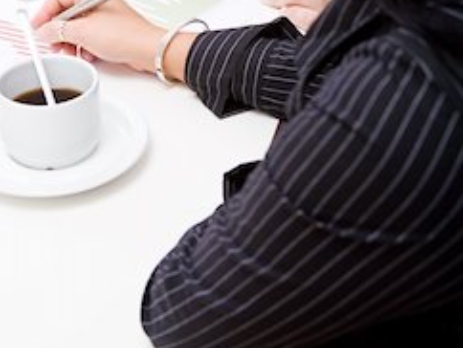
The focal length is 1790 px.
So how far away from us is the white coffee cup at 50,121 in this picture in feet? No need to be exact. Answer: roughly 5 ft
